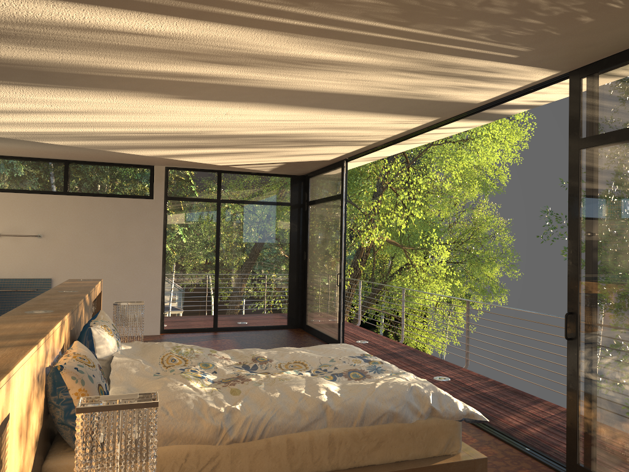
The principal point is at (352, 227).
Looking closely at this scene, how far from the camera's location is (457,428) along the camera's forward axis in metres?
2.92

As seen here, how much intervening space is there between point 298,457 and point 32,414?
1168 mm

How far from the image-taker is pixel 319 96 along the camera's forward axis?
10.5ft

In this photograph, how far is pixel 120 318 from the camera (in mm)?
4527

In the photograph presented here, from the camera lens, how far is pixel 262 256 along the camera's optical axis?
28.3 ft

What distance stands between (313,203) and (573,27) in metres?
6.13

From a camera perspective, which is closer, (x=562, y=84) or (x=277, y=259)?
(x=562, y=84)

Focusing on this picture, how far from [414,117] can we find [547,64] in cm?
142

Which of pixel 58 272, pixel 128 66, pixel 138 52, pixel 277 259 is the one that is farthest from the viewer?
pixel 277 259

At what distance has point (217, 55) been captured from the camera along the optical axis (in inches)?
86.8

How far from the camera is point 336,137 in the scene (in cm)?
498

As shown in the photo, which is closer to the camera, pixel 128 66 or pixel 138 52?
pixel 138 52

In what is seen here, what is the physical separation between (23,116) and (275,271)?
604 cm

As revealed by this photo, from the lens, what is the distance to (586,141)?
3222mm

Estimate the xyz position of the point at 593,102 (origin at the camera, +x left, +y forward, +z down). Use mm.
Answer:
(-1416, 3195, -738)

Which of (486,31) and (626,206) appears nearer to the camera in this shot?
(486,31)

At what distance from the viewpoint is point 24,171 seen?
24.4ft

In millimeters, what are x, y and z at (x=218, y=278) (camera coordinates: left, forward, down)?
(2065, 8355, 773)

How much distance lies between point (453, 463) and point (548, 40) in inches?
85.1

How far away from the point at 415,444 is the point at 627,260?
1503 millimetres

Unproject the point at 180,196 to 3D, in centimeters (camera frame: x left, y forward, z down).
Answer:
(260, 819, -47)

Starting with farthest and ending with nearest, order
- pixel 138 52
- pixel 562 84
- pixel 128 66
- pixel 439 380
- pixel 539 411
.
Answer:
pixel 439 380 > pixel 539 411 > pixel 562 84 > pixel 128 66 > pixel 138 52

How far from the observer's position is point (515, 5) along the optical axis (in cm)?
205
